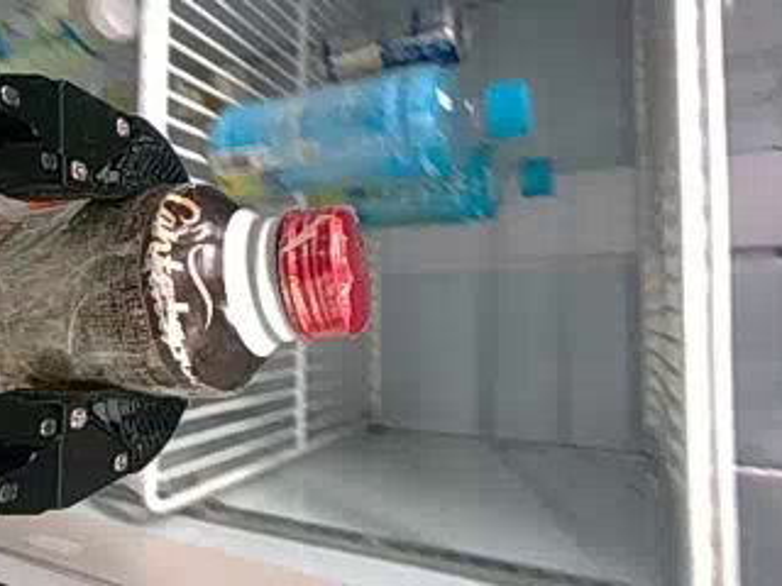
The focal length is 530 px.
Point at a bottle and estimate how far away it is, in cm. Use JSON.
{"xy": [145, 291], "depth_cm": 13.4}
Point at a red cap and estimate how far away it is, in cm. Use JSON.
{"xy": [323, 274], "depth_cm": 14.2}
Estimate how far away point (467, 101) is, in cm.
29.9
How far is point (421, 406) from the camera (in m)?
0.599
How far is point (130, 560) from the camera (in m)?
0.272
